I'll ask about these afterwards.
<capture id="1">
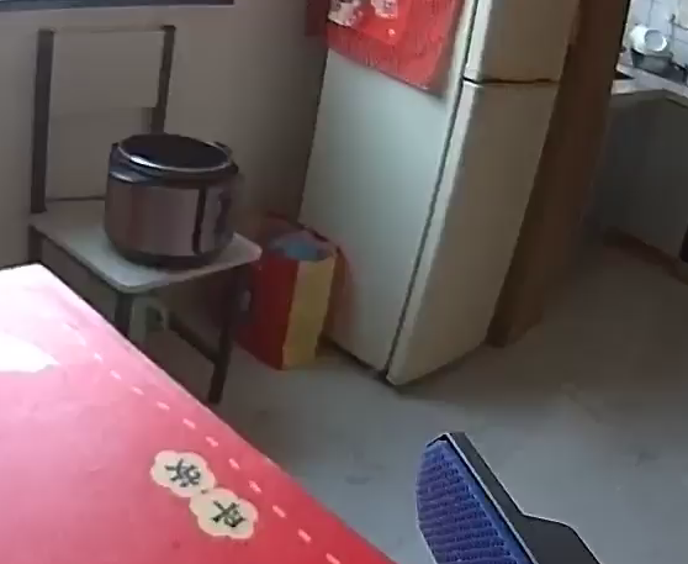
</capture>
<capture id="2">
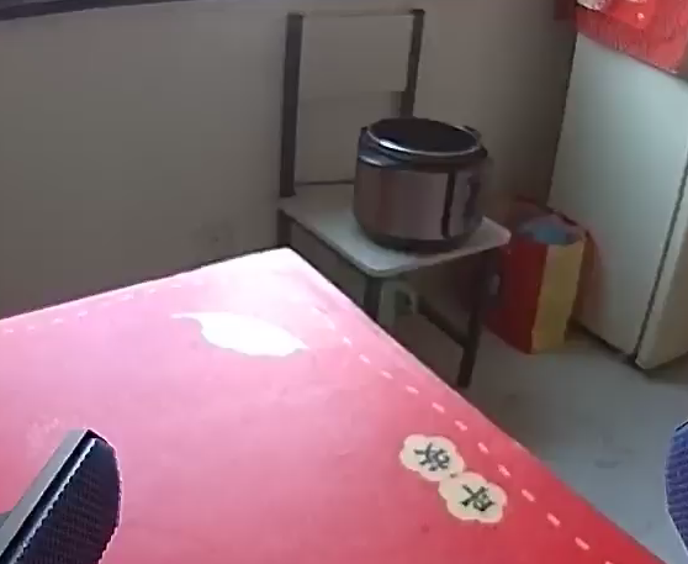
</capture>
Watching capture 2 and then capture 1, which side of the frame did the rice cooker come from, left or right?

Right

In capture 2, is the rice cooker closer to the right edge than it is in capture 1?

Yes

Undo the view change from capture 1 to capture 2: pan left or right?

Right

